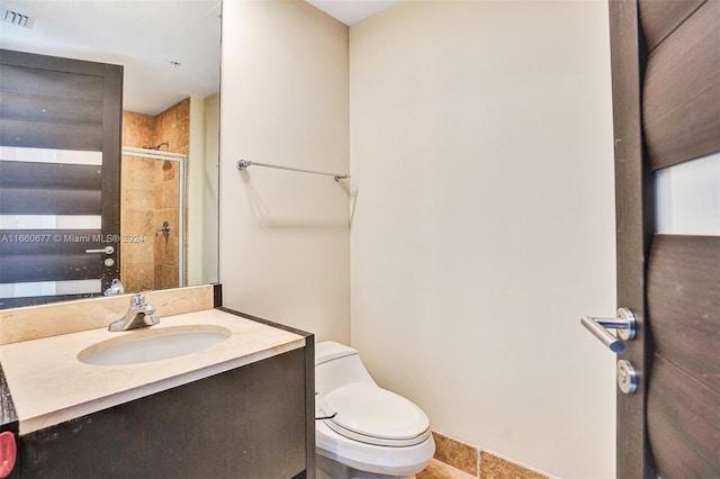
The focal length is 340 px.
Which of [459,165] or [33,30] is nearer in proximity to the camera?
[33,30]

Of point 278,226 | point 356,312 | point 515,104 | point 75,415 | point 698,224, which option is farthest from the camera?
point 356,312

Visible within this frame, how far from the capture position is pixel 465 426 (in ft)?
5.20

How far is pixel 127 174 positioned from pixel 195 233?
0.32 m

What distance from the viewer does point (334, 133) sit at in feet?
6.40

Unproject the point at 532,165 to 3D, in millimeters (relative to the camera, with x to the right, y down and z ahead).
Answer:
(713, -304, 1386)

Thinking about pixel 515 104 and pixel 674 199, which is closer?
pixel 674 199

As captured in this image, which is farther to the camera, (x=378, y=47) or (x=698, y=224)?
(x=378, y=47)

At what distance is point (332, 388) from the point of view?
63.4 inches

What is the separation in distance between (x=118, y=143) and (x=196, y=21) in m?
0.63

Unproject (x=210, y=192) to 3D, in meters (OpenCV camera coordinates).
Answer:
(-0.64, -0.20, 1.45)

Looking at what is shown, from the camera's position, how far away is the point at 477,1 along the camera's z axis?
1525mm

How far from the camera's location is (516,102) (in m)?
1.42

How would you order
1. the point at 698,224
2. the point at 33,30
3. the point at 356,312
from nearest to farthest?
1. the point at 698,224
2. the point at 33,30
3. the point at 356,312

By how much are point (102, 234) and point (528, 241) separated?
5.30 feet

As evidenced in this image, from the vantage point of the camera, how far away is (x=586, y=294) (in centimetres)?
127

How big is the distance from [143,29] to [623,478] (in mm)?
1912

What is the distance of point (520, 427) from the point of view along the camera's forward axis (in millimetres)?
1433

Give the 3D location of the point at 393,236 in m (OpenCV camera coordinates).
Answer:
(0.18, -0.02, 1.83)

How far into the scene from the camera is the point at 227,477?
83 centimetres

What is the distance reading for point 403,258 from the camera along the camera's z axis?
1794 millimetres

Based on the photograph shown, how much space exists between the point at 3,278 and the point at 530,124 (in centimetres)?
190

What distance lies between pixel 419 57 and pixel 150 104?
126 centimetres
